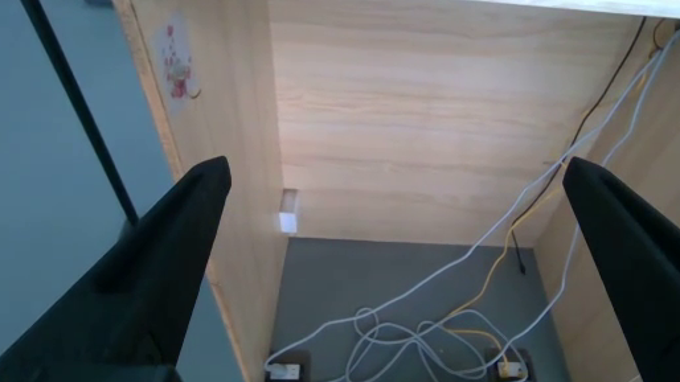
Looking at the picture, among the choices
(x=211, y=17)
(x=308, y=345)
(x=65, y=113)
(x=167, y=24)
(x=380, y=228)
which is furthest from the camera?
(x=65, y=113)

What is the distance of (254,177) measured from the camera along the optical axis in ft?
2.654

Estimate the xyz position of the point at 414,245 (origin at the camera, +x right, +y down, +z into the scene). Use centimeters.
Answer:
(23.3, 16.8, 135.9)

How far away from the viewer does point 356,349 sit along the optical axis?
1.164 meters

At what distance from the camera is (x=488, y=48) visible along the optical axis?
0.888 meters

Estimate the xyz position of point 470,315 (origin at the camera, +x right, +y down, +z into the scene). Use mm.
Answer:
(366, 348, 1221)

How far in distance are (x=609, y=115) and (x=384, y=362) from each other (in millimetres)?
811

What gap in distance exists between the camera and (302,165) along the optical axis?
116.3 cm

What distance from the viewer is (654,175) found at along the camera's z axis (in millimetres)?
855

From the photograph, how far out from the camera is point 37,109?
5.484ft

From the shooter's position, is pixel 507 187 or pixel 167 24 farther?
pixel 507 187

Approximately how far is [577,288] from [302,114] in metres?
0.828

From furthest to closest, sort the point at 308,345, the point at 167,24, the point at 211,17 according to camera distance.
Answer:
the point at 308,345 → the point at 211,17 → the point at 167,24

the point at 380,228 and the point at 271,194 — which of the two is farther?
the point at 380,228

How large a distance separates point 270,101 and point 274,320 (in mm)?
595

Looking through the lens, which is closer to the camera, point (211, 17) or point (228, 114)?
point (211, 17)

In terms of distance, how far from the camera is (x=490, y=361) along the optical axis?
114.1cm

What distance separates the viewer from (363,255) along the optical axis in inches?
52.52

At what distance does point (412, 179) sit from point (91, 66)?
139.4 centimetres

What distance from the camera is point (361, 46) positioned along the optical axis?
2.956ft

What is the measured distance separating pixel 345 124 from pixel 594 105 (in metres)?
0.572

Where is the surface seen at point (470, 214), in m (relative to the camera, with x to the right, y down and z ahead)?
(0.382, 0.070, 1.271)

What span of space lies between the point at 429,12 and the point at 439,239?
0.736m
